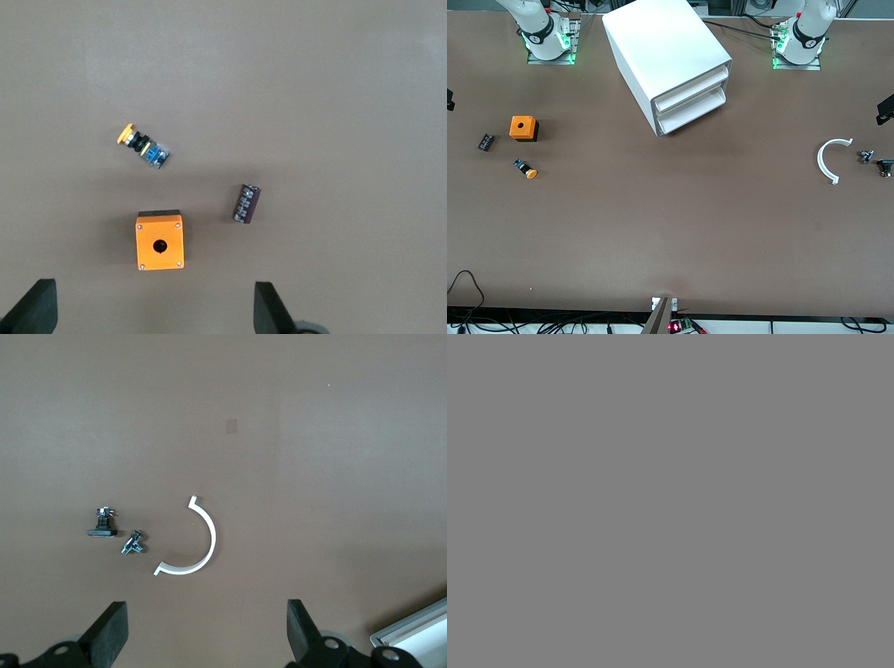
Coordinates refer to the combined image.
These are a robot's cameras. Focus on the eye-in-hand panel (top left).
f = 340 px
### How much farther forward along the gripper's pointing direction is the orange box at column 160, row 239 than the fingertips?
It's 35.5 centimetres.

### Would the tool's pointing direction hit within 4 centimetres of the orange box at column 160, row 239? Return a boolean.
false

